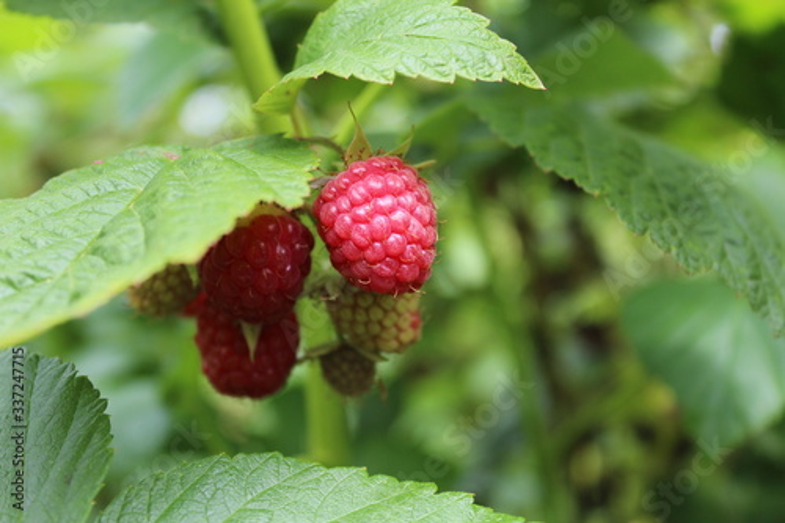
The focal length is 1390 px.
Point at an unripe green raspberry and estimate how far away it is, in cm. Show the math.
Pixel: (376, 319)
Opposite edges: (327, 308), (419, 327)
Span in the image = sqrt((419 - 327)**2 + (327 - 308)**2) = 94 px
Physical span ~ 1.6 cm
Distance = focal length * physical span / span in the image = 1390 * 1.6 / 94 = 23.7 cm
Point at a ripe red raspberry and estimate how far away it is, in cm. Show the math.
Pixel: (379, 225)
Opposite edges: (358, 162), (401, 292)
Span in the image = sqrt((401 - 358)**2 + (292 - 162)**2) = 137 px
Physical span ~ 2.1 cm
Distance = focal length * physical span / span in the image = 1390 * 2.1 / 137 = 21.3 cm
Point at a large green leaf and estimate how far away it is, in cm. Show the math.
Pixel: (288, 495)
Opposite edges: (115, 498), (520, 520)
Span in the image = sqrt((520 - 115)**2 + (520 - 498)**2) = 406 px
Physical span ~ 6.0 cm
Distance = focal length * physical span / span in the image = 1390 * 6.0 / 406 = 20.5 cm
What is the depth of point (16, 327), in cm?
17.7
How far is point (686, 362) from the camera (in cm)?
31.5
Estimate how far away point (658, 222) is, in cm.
24.1
